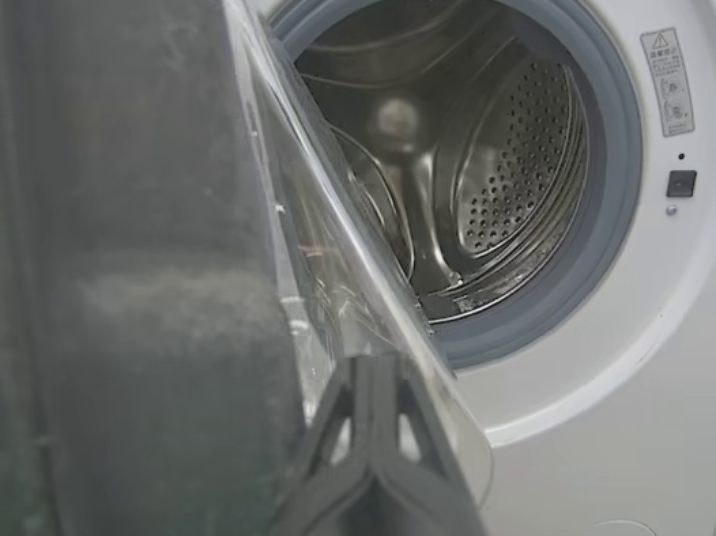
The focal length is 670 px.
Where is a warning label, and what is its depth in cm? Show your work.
Location: (660, 45)
Edges: (657, 31), (681, 132)
Apparent size = √((681 − 657)² + (132 − 31)²) = 104 px
Real size ≈ 7.9 cm
Depth = focal length × real size ÷ apparent size = 670 × 7.9 ÷ 104 = 50.9 cm
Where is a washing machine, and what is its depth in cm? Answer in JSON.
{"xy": [551, 18], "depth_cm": 48.3}
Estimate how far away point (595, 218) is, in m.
0.56
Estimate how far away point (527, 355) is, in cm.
60.3
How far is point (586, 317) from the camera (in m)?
0.59
